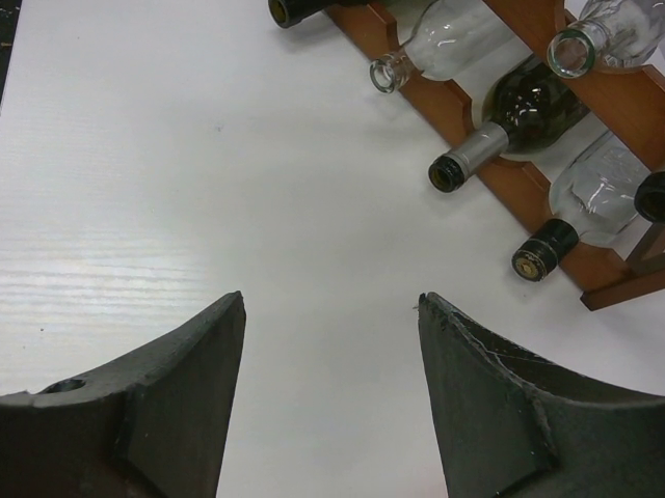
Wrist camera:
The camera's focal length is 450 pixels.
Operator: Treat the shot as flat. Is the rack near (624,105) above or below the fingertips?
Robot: In the shot, the rack near (624,105) is above the fingertips.
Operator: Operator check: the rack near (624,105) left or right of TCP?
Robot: Right, no doubt.
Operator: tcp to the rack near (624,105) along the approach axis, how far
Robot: The rack near (624,105): 164 mm.
